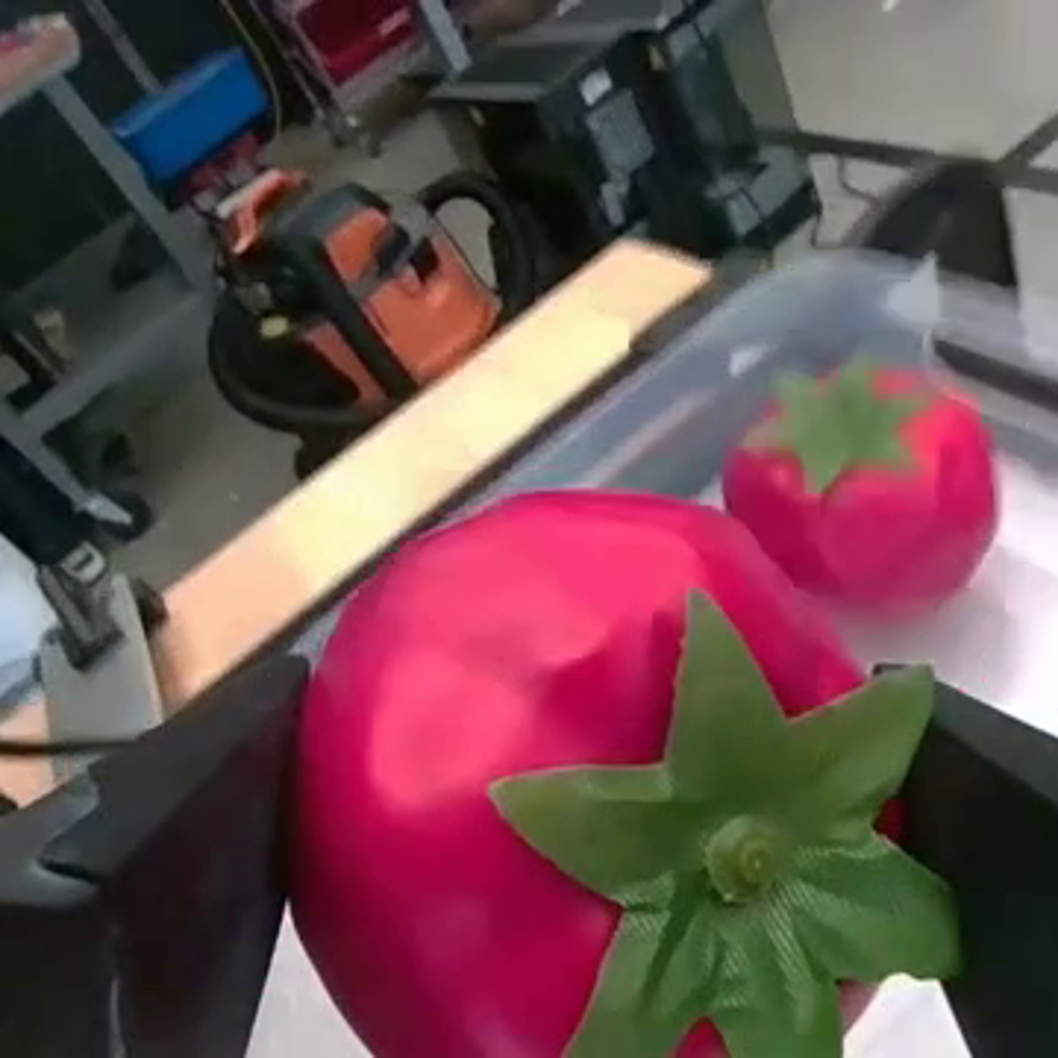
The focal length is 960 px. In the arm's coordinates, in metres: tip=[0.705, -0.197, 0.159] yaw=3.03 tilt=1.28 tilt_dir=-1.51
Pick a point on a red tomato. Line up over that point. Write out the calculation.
Red tomato: pixel (495, 674)
Spot straight below the gripper: (607, 695)
Offset right in the image: about 0.000 m
Offset up in the image: about -0.015 m (measured parallel to the ground, though from here the point appears above the landing spot)
Image right, in the arm's axes = (cos(yaw), sin(yaw)) = (cos(3.03), sin(3.03)) = (-0.994, 0.111)
Image up, in the arm's axes = (-sin(yaw), cos(yaw)) = (-0.111, -0.994)
Move = offset right * image right + offset up * image up = 0.000 * (-0.994, 0.111) + (-0.015) * (-0.111, -0.994) = (0.002, 0.015) m
Goal = tip + move = (0.705, -0.197) + (0.002, 0.015) = (0.707, -0.182) m
Length of the move = sqrt(0.002^2 + 0.015^2) = 0.015 m
Lined up before moving (within 0.02 m)? 0.015 < 0.02, so yes
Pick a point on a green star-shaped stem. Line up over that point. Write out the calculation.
Green star-shaped stem: pixel (836, 424)
Spot straight below the gripper: (607, 695)
Offset right in the image: about 0.037 m
Offset up in the image: about 0.128 m
Image right, in the arm's axes = (cos(yaw), sin(yaw)) = (cos(3.03), sin(3.03)) = (-0.994, 0.111)
Image up, in the arm's axes = (-sin(yaw), cos(yaw)) = (-0.111, -0.994)
Move = offset right * image right + offset up * image up = 0.037 * (-0.994, 0.111) + 0.128 * (-0.111, -0.994) = (-0.051, -0.123) m
Goal = tip + move = (0.705, -0.197) + (-0.051, -0.123) = (0.654, -0.320) m
Length of the move = sqrt((-0.051)^2 + (-0.123)^2) = 0.133 m
Lined up before moving (within 0.02 m)? 0.133 >= 0.02, so no
